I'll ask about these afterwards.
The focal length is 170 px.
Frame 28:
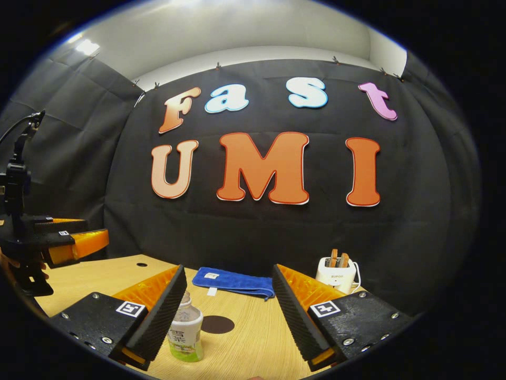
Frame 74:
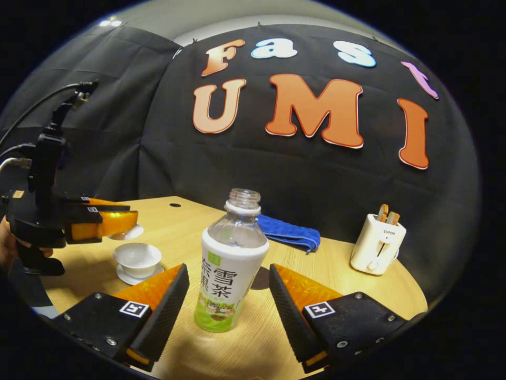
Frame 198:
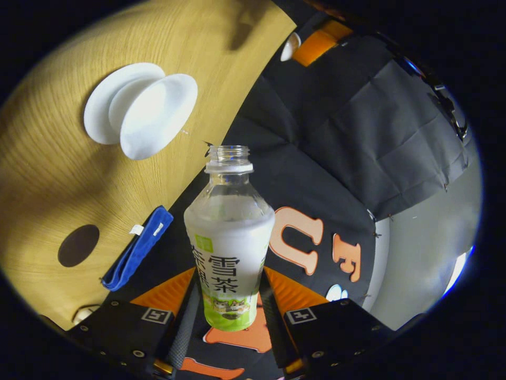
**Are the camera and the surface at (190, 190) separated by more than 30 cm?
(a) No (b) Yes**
(b) Yes

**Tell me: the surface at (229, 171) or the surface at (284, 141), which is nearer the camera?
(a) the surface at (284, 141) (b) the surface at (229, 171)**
(b) the surface at (229, 171)

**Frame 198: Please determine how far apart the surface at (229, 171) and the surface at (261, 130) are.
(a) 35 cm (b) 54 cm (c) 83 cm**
(c) 83 cm

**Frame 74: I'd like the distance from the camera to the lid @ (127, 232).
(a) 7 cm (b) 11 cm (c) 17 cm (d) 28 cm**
(c) 17 cm

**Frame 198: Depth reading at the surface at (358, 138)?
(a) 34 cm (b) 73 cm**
(b) 73 cm

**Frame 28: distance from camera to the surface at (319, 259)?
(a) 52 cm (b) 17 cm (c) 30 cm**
(a) 52 cm

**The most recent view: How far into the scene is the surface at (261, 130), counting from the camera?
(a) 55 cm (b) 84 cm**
(b) 84 cm

